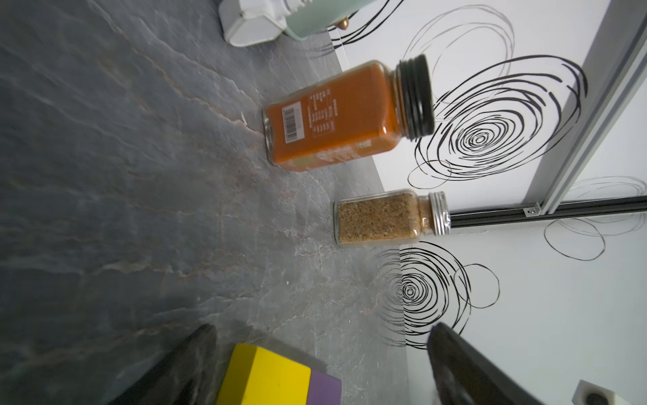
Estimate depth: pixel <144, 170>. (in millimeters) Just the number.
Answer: 87
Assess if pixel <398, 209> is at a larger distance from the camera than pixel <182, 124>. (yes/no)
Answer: Yes.
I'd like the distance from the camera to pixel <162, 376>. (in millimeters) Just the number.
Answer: 66
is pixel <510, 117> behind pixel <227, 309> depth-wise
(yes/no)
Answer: Yes.
